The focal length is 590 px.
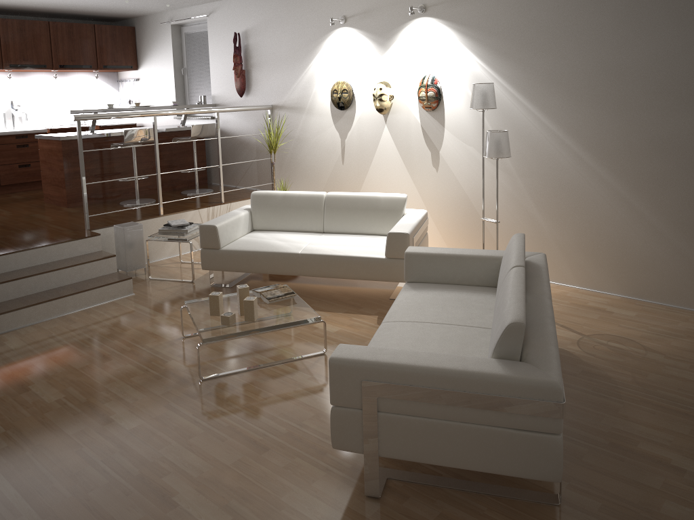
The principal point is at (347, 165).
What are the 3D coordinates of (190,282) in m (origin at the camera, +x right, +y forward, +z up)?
(-1.38, 5.24, -1.04)

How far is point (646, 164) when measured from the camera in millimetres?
4346

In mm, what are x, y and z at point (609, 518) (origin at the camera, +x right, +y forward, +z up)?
(995, 2248, -1342)

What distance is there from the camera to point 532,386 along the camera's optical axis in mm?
2158

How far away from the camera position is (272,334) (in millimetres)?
4053

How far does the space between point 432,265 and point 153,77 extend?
615 centimetres

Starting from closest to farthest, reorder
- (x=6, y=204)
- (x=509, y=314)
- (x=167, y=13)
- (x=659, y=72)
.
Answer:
(x=509, y=314)
(x=659, y=72)
(x=6, y=204)
(x=167, y=13)

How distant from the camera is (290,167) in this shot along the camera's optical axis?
22.6ft

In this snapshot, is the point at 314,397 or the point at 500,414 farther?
the point at 314,397

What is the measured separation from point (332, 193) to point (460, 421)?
3.17m

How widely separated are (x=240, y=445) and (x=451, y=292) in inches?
59.4

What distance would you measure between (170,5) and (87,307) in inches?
171

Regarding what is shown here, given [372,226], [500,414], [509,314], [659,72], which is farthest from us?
[372,226]

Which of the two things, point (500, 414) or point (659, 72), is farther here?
point (659, 72)

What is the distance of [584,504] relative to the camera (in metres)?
2.33

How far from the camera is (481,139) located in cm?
522

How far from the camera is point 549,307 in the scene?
9.33 ft

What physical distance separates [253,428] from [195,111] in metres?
3.93

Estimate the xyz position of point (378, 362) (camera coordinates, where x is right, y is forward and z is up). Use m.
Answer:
(0.12, 2.33, -0.78)

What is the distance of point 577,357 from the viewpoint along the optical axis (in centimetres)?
358

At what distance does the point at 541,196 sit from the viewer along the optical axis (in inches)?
193

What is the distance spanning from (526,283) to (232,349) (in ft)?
6.25

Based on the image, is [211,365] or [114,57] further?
[114,57]
